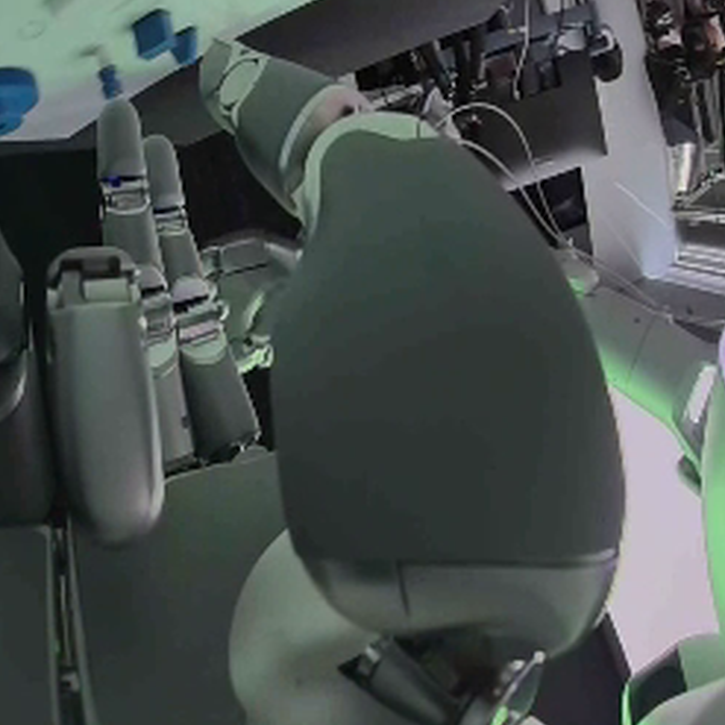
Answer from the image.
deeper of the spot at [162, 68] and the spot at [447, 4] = the spot at [447, 4]
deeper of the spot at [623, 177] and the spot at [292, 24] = the spot at [623, 177]
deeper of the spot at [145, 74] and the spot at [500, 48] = the spot at [500, 48]
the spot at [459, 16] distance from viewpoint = 486 millimetres
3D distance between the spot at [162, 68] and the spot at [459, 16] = 449 millimetres
